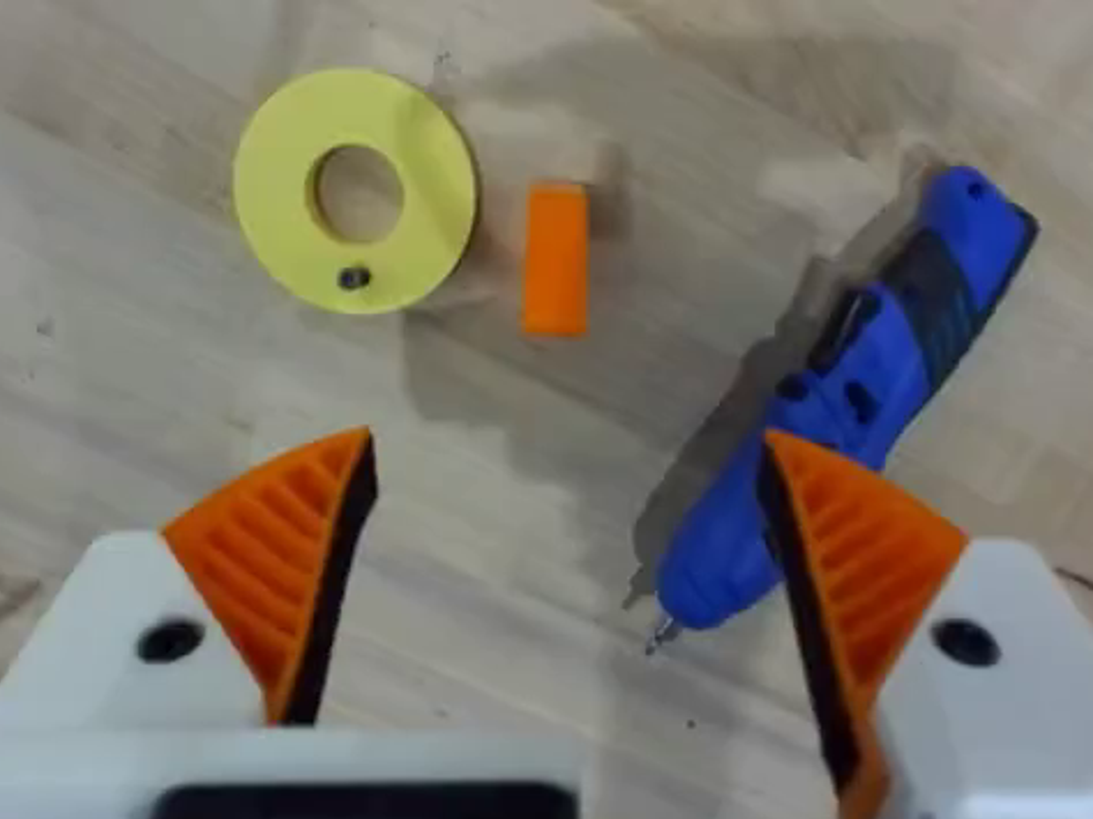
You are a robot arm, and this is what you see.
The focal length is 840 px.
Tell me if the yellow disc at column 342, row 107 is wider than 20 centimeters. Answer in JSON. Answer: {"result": false}
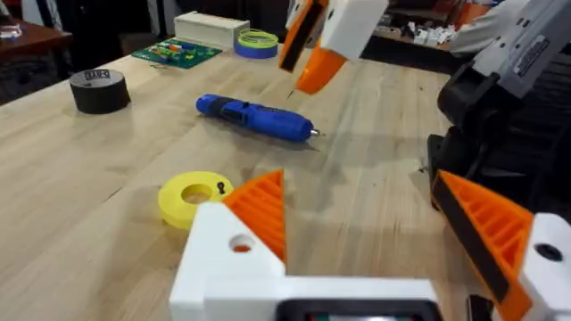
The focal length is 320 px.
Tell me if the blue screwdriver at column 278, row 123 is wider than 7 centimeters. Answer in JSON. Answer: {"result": false}
